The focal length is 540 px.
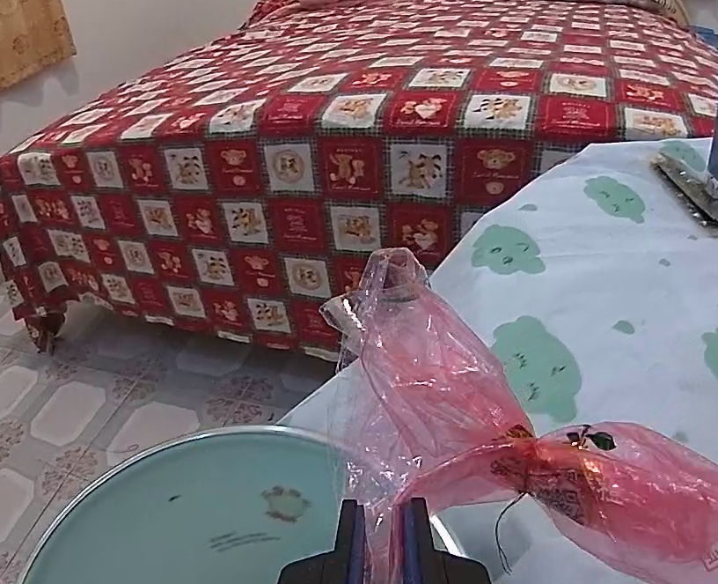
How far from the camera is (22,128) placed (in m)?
1.871

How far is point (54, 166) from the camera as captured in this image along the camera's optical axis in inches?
37.40

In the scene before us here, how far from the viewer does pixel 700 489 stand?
3.82 inches

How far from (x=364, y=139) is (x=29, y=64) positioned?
188.6cm

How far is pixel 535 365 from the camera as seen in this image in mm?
252

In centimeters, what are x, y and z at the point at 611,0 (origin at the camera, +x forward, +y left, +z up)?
(169.6, -92.4, 115.4)

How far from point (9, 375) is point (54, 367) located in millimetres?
178

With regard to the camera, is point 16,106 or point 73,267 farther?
point 16,106

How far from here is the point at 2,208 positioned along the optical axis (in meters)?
1.098

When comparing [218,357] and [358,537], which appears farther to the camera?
[218,357]

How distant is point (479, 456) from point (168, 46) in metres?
2.987

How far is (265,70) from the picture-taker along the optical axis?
103.7cm

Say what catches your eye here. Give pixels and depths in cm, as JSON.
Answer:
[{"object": "teal trash bin", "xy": [99, 527], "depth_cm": 24.0}]

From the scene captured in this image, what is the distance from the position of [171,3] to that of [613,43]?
7.771 feet

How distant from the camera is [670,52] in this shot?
3.136ft

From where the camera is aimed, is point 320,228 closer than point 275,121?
No

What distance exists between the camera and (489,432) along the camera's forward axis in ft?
0.401

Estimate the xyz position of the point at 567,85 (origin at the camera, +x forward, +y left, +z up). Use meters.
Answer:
(0.660, -0.274, 0.289)
